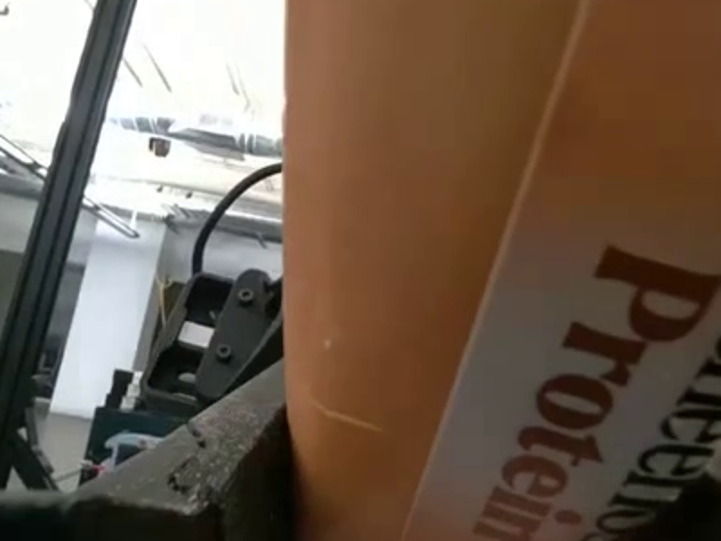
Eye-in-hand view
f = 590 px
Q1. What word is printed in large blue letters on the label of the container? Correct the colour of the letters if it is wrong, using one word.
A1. Brown

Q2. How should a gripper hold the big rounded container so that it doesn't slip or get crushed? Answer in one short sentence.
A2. Grip it firmly but gently around its sides and keep it steady.

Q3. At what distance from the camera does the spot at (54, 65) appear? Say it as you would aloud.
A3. Twelve feet.

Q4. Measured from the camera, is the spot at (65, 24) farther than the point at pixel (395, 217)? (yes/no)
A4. Yes.

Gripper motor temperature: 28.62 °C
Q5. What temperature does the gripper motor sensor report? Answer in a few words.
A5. 28.62 °C

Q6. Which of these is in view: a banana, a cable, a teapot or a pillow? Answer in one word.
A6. Cable

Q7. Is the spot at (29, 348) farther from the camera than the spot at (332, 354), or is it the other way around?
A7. The spot at (29, 348).

